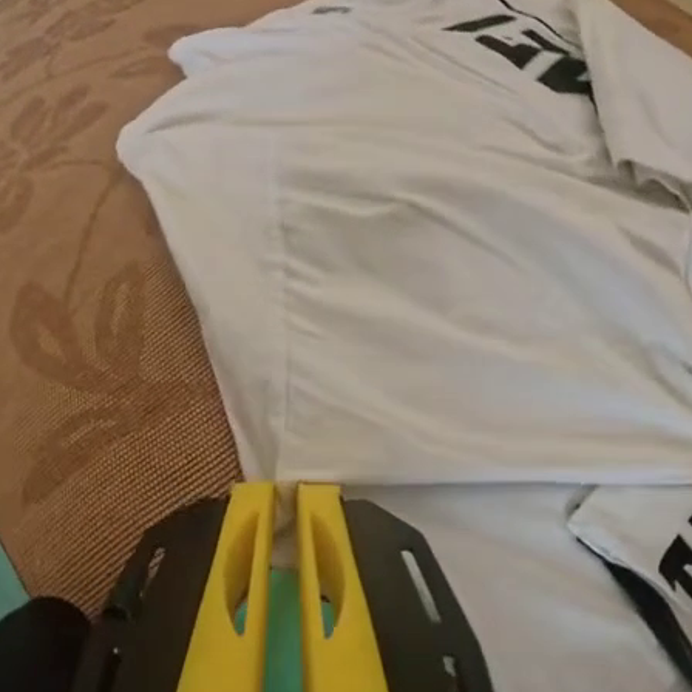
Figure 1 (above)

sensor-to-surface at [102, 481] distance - 198 millimeters
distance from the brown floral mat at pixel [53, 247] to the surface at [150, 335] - 129 millimeters
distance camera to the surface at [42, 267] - 272 millimeters
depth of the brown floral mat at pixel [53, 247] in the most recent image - 280 millimeters
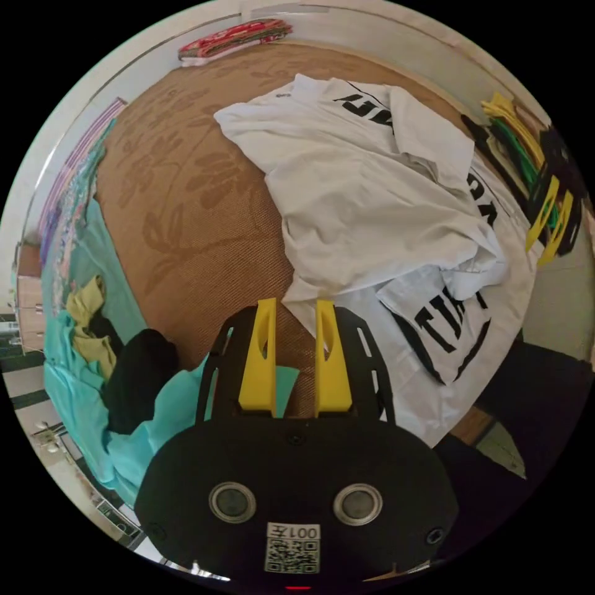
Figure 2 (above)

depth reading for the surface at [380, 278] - 184 millimeters
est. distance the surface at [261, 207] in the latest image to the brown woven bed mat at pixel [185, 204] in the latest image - 141 millimeters
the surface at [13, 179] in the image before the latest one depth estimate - 324 millimeters
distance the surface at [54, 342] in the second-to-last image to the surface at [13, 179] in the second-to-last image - 213 millimeters
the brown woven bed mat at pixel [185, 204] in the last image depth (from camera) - 223 millimeters
